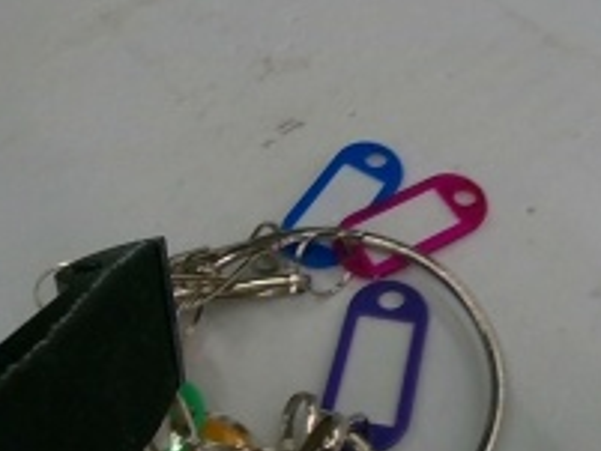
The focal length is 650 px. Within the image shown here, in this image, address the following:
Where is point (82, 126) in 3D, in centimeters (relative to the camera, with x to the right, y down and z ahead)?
(-7.0, -3.2, 22.9)

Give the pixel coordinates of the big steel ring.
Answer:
[441, 371]

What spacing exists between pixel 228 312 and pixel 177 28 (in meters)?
0.129

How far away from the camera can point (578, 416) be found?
145 millimetres

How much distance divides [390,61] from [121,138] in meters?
0.094

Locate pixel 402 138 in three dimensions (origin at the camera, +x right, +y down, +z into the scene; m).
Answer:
(0.033, -0.028, 0.207)

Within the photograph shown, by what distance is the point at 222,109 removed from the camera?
0.742ft

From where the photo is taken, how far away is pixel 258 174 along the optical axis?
20.6 cm

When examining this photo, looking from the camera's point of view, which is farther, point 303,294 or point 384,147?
point 384,147

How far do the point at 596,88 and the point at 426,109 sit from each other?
60mm

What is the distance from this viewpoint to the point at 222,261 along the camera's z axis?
181 millimetres

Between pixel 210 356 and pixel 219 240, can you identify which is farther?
pixel 219 240

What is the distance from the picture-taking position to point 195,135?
22.0cm

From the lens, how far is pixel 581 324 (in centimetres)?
15.9

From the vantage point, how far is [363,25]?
24.5cm

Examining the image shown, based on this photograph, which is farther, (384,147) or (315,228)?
(384,147)

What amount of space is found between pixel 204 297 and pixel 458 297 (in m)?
0.066

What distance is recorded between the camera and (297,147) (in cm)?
21.1
